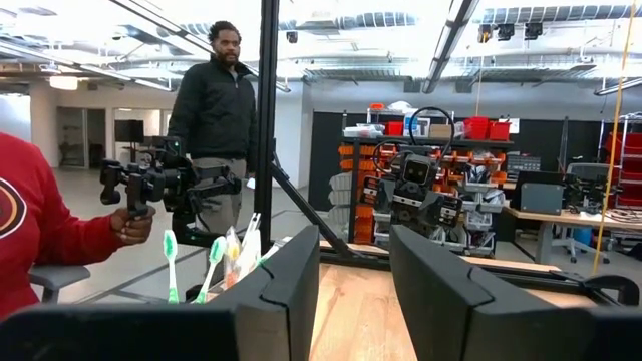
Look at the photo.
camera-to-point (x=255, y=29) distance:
4.16m
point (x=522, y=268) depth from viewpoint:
0.76m
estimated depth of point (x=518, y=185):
2.14m
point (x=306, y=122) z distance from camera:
5.40m
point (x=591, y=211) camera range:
2.13m
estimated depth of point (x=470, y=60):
4.50m
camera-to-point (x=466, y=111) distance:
4.84m
